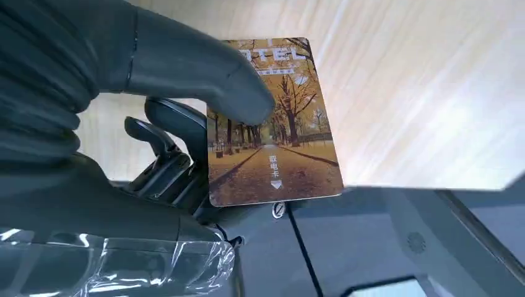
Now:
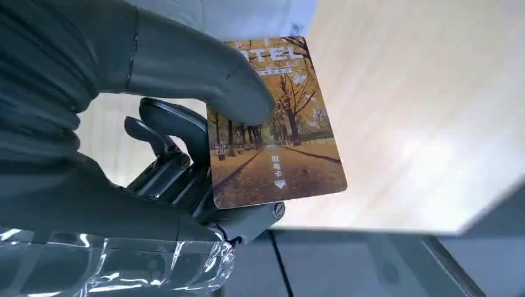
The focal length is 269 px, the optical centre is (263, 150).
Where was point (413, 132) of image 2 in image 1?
[445, 23]
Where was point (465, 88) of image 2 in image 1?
out of view
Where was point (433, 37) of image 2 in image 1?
out of view
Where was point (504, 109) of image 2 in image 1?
out of view
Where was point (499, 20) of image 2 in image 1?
out of view
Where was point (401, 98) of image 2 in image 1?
out of view
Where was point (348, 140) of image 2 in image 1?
[351, 34]
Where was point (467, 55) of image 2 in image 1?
out of view
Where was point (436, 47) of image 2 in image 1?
out of view
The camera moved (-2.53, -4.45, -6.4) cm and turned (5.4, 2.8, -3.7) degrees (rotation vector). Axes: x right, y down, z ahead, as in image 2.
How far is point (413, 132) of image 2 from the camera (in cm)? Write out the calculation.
Same point in image 1: (445, 23)
Lens distortion: small
Corrected for the turn = (445, 23) rotated by (-5.4, -2.8, 3.7) degrees = (427, 67)
Parallax in y = 67 - 132 = -65 px
Pixels from centre = 67 - 150 = -83 px
Depth = (focal length × move down - pixels from centre × move ahead) / parallax = (269 × (-4.45) - (-83) × (-6.4)) / (-65) = (-1197.05 - 531.2) / (-65) = -1728.25 / (-65) = 26.6 cm
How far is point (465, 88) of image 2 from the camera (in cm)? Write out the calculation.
Same point in image 1: out of view, so can't triangulate
Depth by eye ≈ 24.3 cm
